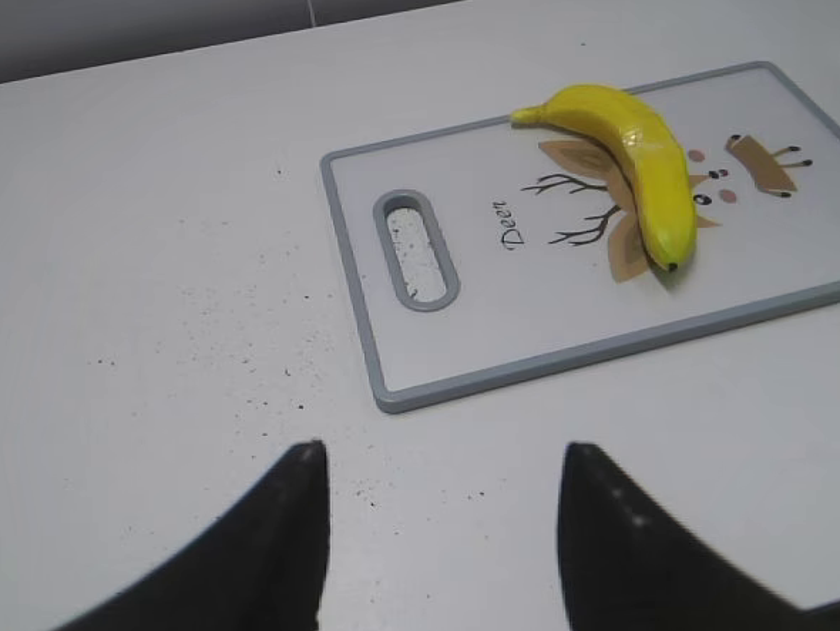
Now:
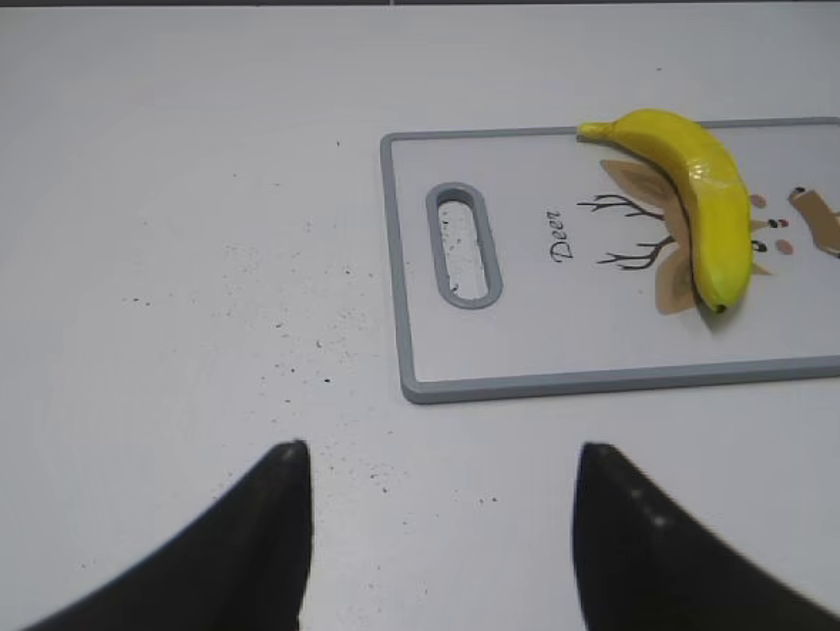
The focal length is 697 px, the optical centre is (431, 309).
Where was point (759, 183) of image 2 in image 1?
[693, 139]
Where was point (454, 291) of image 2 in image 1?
[414, 296]
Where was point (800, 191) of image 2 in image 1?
[736, 138]
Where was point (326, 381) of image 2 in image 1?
[300, 407]
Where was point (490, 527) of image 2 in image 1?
[481, 522]
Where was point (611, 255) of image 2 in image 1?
[561, 234]
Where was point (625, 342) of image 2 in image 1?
[586, 316]
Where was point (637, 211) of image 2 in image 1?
[580, 186]
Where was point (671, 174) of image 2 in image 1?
[607, 145]
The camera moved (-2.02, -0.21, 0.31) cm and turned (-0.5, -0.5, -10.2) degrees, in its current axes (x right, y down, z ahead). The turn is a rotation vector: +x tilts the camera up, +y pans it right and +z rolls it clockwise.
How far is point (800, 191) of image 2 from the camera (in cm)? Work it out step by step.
Same point in image 1: (736, 138)
Lens distortion: small
Without the rotation = (736, 138) rotated by (0.5, 0.5, 10.2) degrees = (770, 189)
Shift in x = 770 − 800 = -30 px
Pixels from centre = 770 − 431 = 339 px
Depth = (focal length × move right − pixels from centre × move ahead) / shift = (697 × (-2.02) − 339 × 0.31) / (-30) = (-1407.94 − 105.09) / (-30) = -1513.03 / (-30) = 50.4 cm
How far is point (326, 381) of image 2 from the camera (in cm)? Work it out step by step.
Same point in image 1: (300, 407)
Lens distortion: small
Without the rotation = (300, 407) rotated by (0.5, 0.5, 10.2) degrees = (292, 377)
Shift in x = 292 − 326 = -34 px
Pixels from centre = 292 − 431 = -139 px
Depth = (focal length × move right − pixels from centre × move ahead) / shift = (697 × (-2.02) − (-139) × 0.31) / (-34) = (-1407.94 − (-43.09)) / (-34) = -1364.85 / (-34) = 40.1 cm
